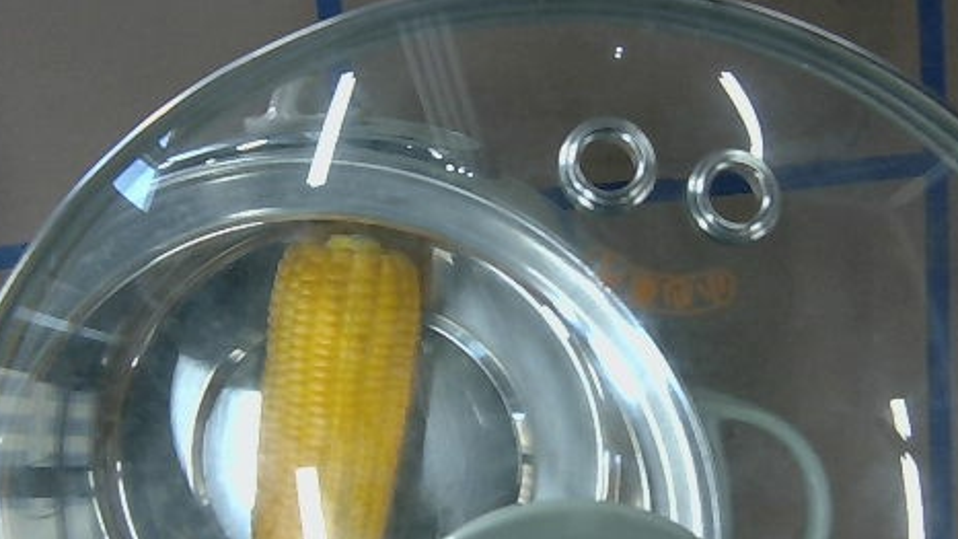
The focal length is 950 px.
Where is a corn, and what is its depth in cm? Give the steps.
Position in the image: (346, 295)
Endpoints: (259, 472), (392, 486)
Span in the image = sqrt((392 - 259)^2 + (486 - 472)^2) = 134 px
Real span ≈ 4.1 cm
Depth = focal length * real span / span in the image = 950 * 4.1 / 134 = 29.1 cm
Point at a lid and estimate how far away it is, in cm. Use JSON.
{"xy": [475, 252], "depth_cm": 24.6}
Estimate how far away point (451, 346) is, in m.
0.29
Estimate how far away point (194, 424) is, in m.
0.28
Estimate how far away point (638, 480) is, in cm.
28.7
